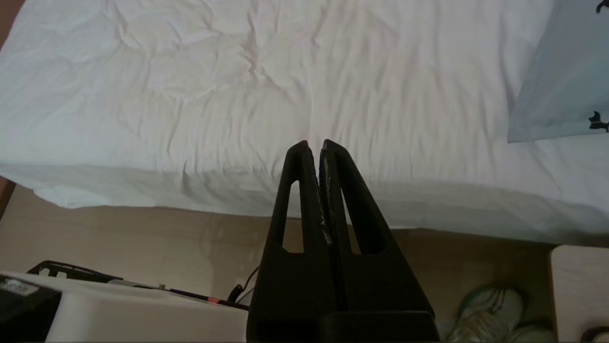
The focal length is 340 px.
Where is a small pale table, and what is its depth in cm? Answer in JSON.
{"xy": [589, 291], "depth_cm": 41.5}
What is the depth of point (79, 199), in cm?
111.6
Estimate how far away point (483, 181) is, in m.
0.46
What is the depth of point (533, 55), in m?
0.46
